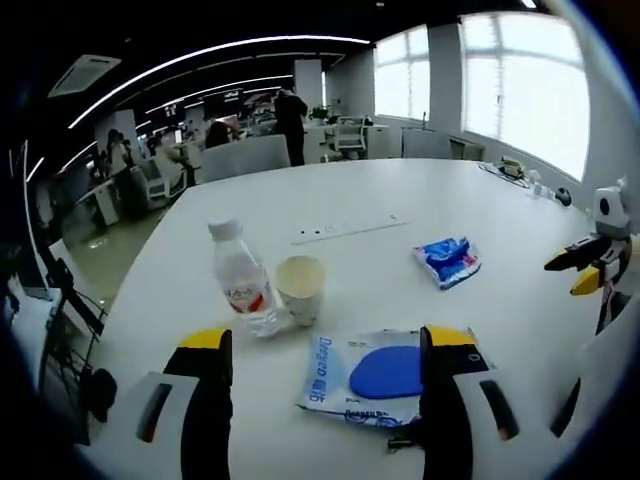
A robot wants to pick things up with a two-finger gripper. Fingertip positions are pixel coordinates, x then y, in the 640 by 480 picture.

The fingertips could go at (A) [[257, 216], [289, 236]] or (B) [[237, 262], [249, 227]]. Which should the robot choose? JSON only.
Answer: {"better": "B", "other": "misses"}

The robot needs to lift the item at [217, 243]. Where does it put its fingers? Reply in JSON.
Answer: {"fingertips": [[204, 256], [255, 243]]}

